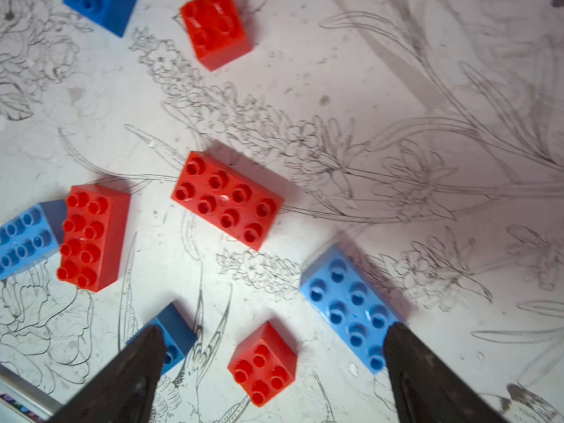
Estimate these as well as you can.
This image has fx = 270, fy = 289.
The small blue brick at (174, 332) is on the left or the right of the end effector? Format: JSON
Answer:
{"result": "left"}
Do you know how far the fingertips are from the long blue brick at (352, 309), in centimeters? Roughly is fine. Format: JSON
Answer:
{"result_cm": 7}
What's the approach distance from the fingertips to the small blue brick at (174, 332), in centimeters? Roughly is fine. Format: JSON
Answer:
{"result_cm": 6}
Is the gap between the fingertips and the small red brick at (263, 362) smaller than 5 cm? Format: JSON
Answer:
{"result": false}
